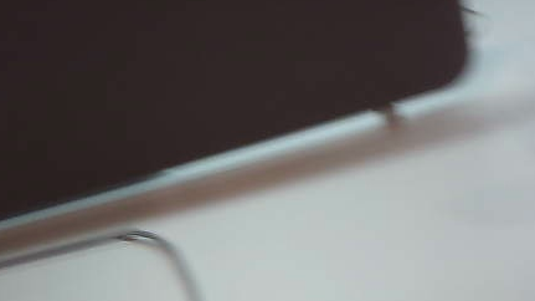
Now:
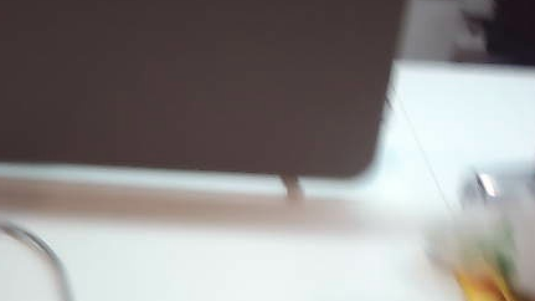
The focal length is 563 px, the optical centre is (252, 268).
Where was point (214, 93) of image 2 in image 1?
[286, 42]
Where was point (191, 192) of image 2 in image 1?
[294, 158]
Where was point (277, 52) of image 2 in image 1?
out of view
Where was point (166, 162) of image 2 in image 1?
[261, 134]
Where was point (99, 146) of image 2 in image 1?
[194, 139]
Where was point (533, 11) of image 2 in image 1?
out of view
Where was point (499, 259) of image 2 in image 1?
out of view
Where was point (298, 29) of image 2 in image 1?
out of view
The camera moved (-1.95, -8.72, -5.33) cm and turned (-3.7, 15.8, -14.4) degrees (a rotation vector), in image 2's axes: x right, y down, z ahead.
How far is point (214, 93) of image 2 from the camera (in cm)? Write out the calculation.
Match in image 1: (286, 42)
Lens distortion: small
With the camera's turn undone = (286, 42) rotated by (3.7, -15.8, 14.4) degrees = (192, -7)
Shift in y = -7 - 93 = -100 px
Pixels from centre = -7 - 268 = -275 px
Depth = (focal length * move down - pixels from centre * move ahead) / shift = (563 * (-8.72) - (-275) * (-5.33)) / (-100) = (-4909.36 - 1465.75) / (-100) = -6375.11 / (-100) = 63.8 cm
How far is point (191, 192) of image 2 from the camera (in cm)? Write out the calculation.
Match in image 1: (294, 158)
Lens distortion: small
With the camera's turn undone = (294, 158) rotated by (3.7, -15.8, 14.4) degrees = (170, 113)
Shift in y = 113 - 192 = -79 px
Pixels from centre = 113 - 268 = -155 px
Depth = (focal length * move down - pixels from centre * move ahead) / shift = (563 * (-8.72) - (-155) * (-5.33)) / (-79) = (-4909.36 - 826.15) / (-79) = -5735.51 / (-79) = 72.6 cm
